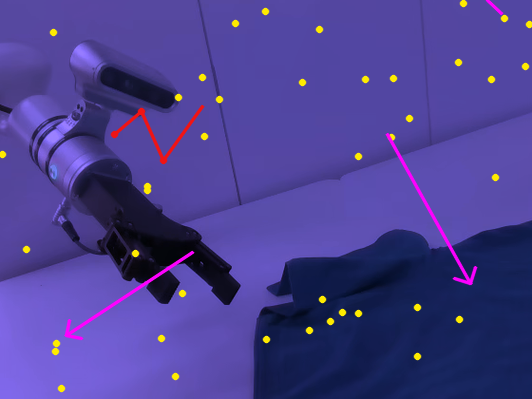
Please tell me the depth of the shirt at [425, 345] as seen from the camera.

Maybe 51.3 cm.

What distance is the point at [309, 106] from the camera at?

It's roughly 91.5 cm from the lens.

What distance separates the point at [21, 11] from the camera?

The point at [21, 11] sits about 72.6 cm away.

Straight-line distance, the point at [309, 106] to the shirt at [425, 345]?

Roughly 49.4 cm in a straight line.

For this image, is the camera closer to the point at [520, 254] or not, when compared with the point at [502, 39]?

yes

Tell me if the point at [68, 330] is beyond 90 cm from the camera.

no

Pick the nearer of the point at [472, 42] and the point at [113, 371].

The point at [113, 371] is nearer.

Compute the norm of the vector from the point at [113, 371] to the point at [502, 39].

That's roughly 83.7 cm.

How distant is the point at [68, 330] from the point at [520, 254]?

Around 51.1 cm.

